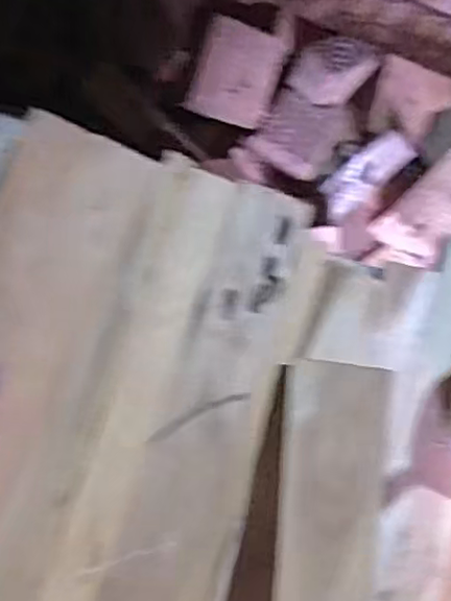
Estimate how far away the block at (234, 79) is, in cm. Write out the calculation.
Opposite edges: (251, 26), (219, 122)
True size ~ 17.7 cm
Apparent size = sqrt((251 - 219)**2 + (122 - 26)**2) = 101 px
Focal length ~ 670 px
Depth = focal length * true size / apparent size = 670 * 17.7 / 101 = 117.4 cm
